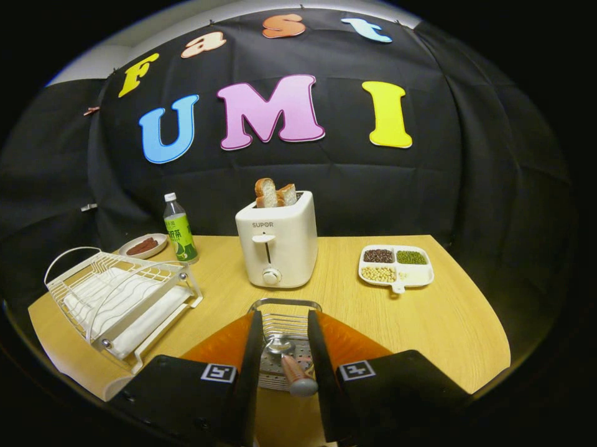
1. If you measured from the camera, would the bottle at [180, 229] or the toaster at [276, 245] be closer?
toaster
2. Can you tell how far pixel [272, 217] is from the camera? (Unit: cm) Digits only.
32.1
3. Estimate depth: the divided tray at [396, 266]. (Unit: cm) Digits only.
37.4
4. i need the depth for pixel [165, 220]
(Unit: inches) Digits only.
17.0
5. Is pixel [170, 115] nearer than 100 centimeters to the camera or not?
Yes
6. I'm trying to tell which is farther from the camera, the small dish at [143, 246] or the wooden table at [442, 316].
small dish
